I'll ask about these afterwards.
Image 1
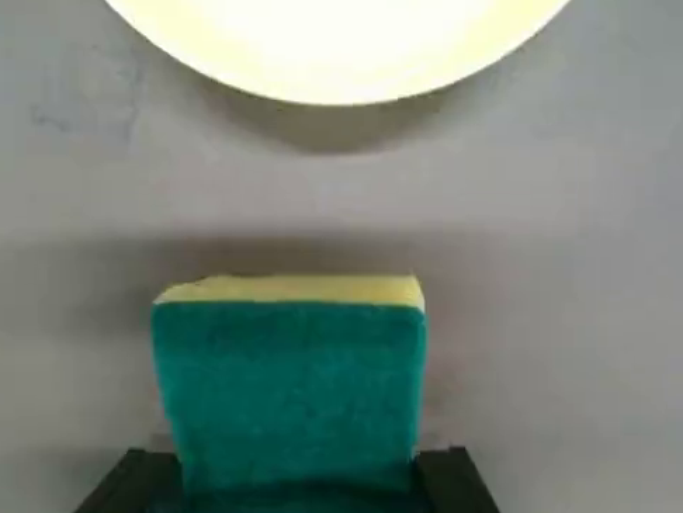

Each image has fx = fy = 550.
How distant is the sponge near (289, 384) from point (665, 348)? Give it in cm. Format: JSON {"estimate_cm": 12.0}
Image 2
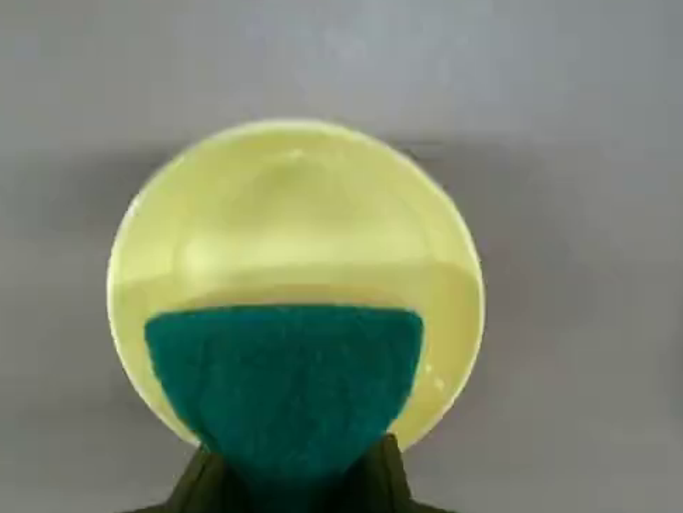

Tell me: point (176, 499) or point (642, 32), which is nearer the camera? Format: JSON {"estimate": "point (176, 499)"}
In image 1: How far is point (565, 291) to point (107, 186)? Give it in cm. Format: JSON {"estimate_cm": 13.7}
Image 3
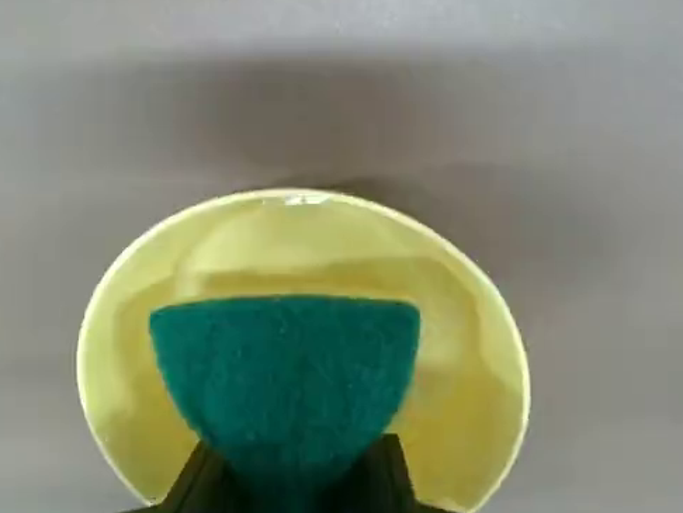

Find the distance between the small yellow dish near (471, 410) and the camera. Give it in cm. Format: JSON {"estimate_cm": 16.3}
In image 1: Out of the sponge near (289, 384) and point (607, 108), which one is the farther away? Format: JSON {"estimate": "point (607, 108)"}
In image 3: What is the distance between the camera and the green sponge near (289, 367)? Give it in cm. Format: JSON {"estimate_cm": 11.5}
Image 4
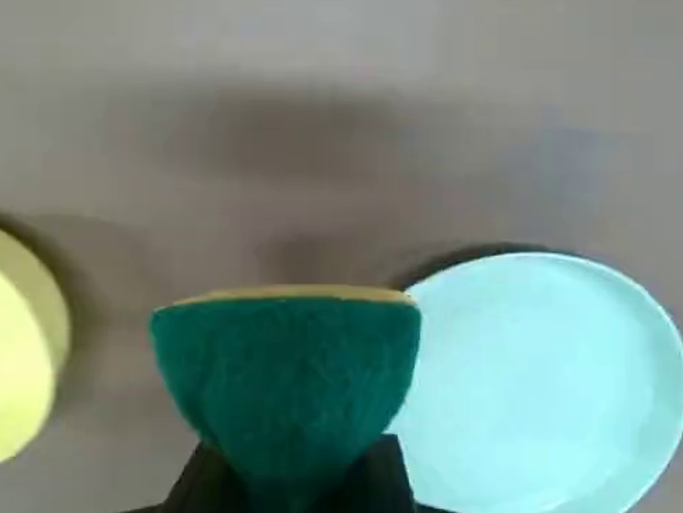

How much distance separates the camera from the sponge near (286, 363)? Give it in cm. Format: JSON {"estimate_cm": 11.3}
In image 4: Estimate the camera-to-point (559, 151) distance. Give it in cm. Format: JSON {"estimate_cm": 24.3}
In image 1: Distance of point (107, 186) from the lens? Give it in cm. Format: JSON {"estimate_cm": 15.5}
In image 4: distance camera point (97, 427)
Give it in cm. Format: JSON {"estimate_cm": 27.9}
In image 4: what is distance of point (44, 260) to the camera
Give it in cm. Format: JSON {"estimate_cm": 25.1}
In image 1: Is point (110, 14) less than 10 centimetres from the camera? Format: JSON {"estimate": false}
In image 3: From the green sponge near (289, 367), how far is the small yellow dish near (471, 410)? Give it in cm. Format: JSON {"estimate_cm": 7.4}
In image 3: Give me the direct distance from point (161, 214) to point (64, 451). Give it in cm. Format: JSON {"estimate_cm": 11.1}
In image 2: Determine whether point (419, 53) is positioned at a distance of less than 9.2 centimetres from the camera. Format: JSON {"estimate": false}
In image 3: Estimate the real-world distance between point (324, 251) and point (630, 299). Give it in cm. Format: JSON {"estimate_cm": 10.0}
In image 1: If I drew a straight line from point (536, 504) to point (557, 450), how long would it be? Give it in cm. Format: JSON {"estimate_cm": 2.0}
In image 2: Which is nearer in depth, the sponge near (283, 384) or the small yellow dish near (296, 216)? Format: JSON {"estimate": "sponge"}
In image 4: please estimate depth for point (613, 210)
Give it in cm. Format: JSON {"estimate_cm": 25.3}
